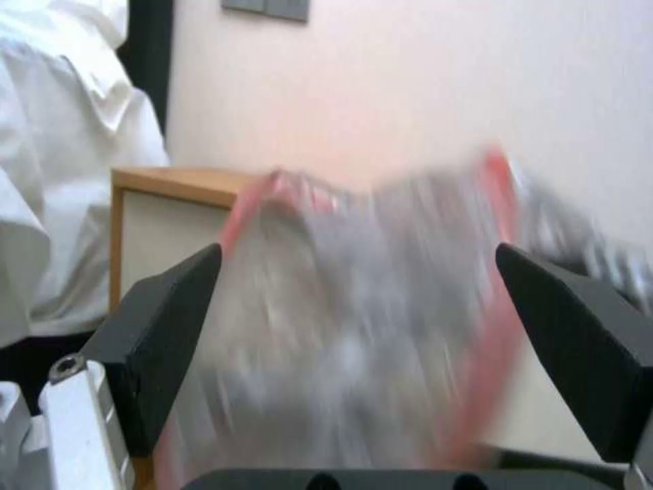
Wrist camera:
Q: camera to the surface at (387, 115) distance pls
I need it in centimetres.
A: About 67.4cm
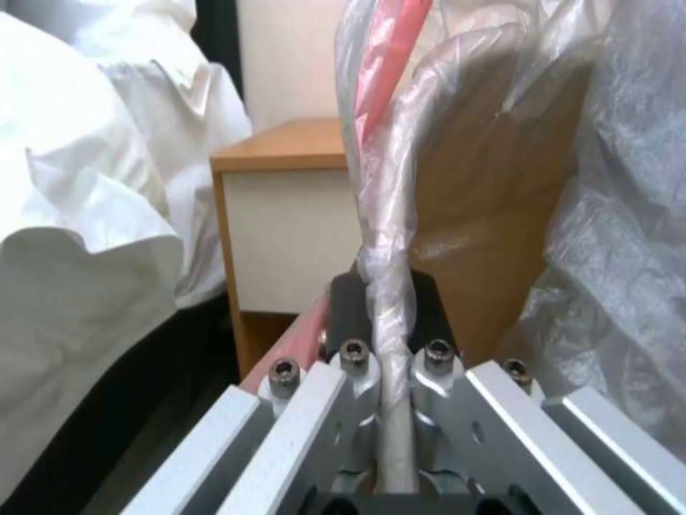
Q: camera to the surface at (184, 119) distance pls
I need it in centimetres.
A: About 51.7cm
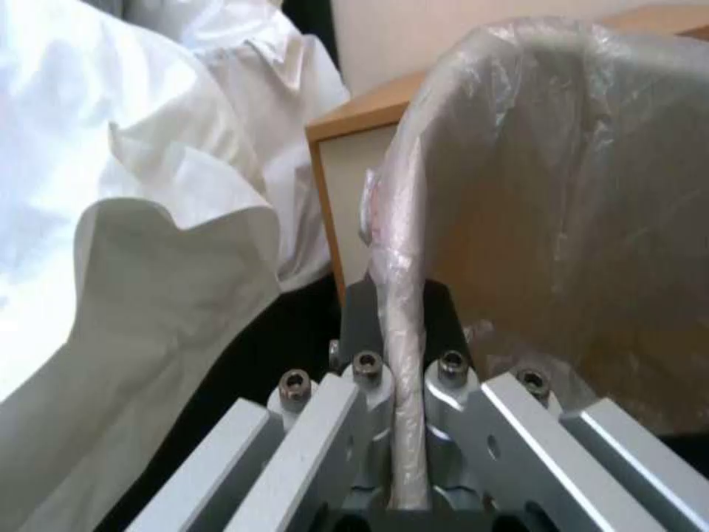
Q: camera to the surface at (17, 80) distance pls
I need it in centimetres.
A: About 17.4cm
